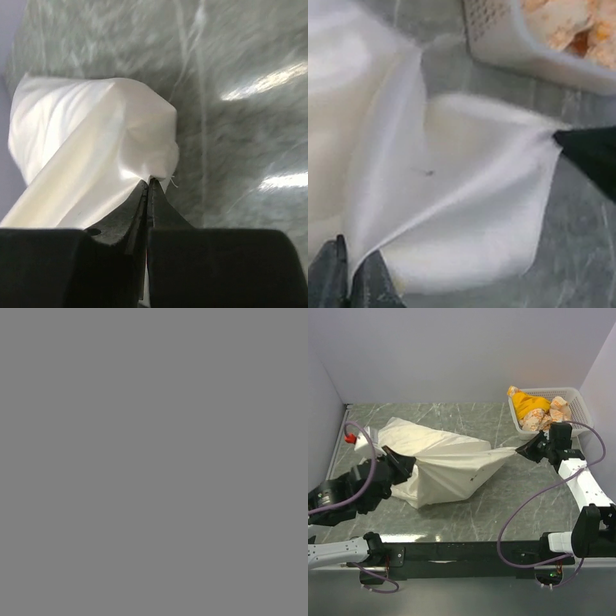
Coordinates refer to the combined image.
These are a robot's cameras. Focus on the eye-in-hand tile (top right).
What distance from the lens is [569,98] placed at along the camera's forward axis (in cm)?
88.0

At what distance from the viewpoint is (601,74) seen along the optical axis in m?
0.753

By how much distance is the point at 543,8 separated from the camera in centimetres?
68.8

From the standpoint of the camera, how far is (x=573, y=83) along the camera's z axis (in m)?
0.837

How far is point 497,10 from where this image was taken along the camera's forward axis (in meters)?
0.685

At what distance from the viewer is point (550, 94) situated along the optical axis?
33.50 inches

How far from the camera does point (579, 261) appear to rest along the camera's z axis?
798mm

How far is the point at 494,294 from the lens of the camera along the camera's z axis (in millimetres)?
674

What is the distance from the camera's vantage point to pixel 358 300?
10.5 centimetres
